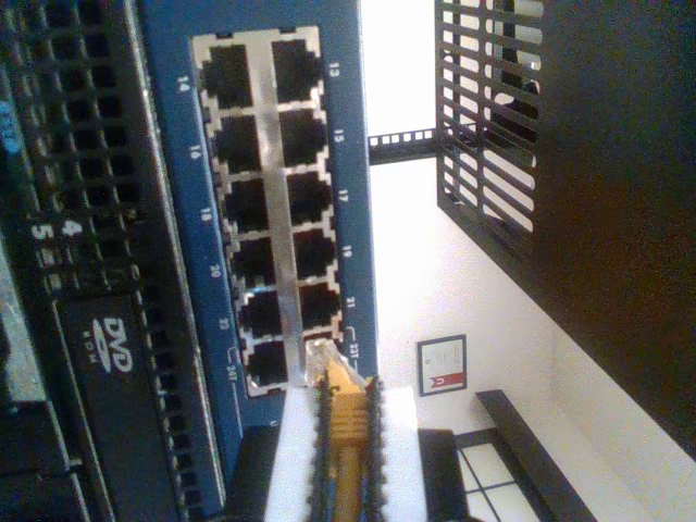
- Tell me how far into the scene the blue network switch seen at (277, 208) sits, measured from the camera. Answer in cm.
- Estimated at 14.6 centimeters.
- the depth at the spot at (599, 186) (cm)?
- Roughly 33.1 centimeters from the viewpoint.
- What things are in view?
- Port panel, cable, gripper, DVD drive, framed certificate
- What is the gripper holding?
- It is holding a yellow-orange cable with a clear plastic plug.
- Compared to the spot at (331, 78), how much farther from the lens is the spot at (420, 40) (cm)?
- The spot at (420, 40) sits 240.4 centimeters further back.
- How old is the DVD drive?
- I can't tell the drive's age from a photo.
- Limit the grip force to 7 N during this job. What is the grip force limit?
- The grip force limit is 7 N.
